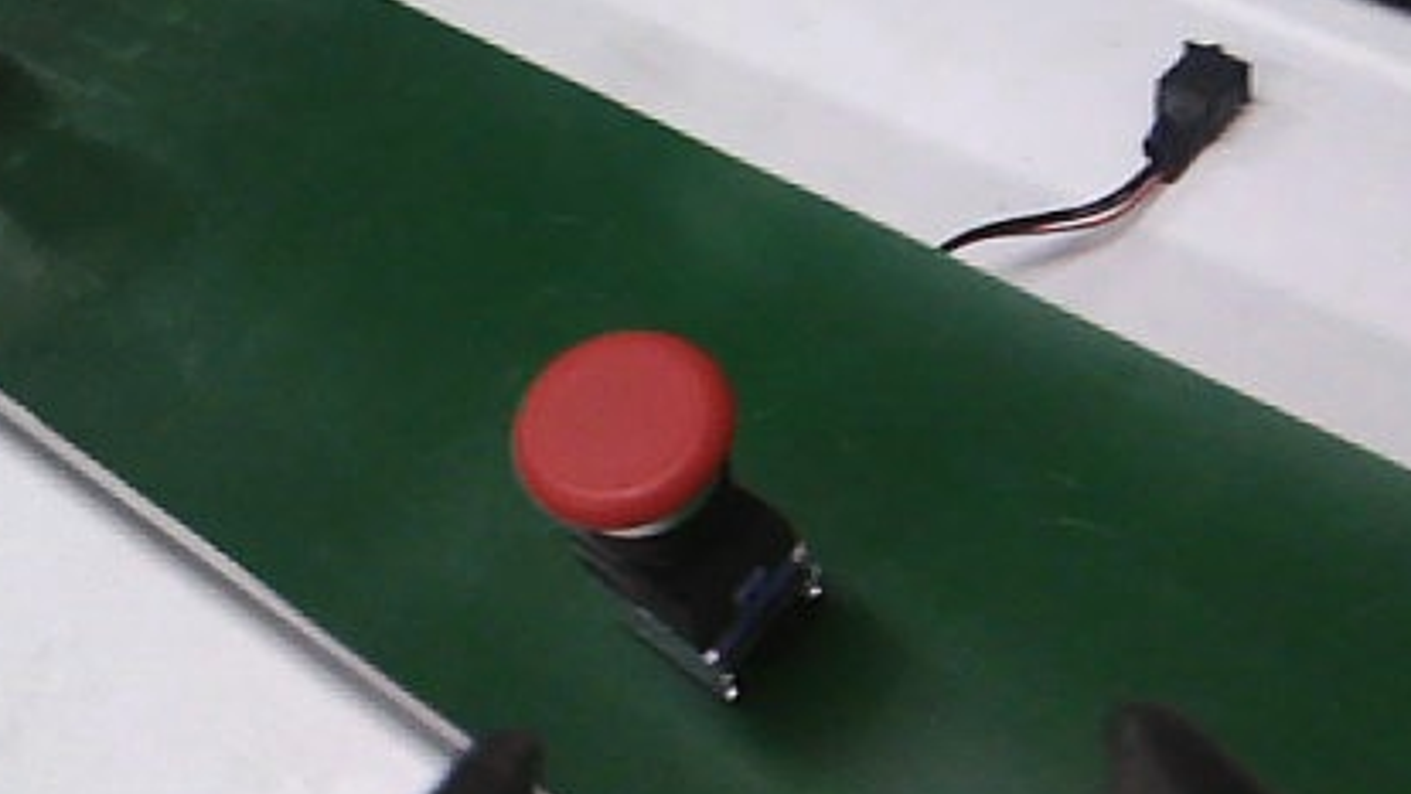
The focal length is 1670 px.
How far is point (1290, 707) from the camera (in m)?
0.30
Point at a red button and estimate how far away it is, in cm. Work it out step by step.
Pixel: (621, 437)
Endpoints: (516, 431), (731, 431)
Apparent size = 731 - 516 = 215 px
Real size ≈ 3.5 cm
Depth = focal length × real size / apparent size = 1670 × 3.5 / 215 = 27.2 cm
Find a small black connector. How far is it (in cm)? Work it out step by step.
Pixel: (1204, 90)
Endpoints: (1144, 149), (1233, 60)
Apparent size = √((1233 - 1144)² + (149 - 60)²) = 126 px
Real size ≈ 3.6 cm
Depth = focal length × real size / apparent size = 1670 × 3.6 / 126 = 47.7 cm
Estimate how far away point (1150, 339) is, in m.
0.43
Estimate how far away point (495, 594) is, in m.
0.35
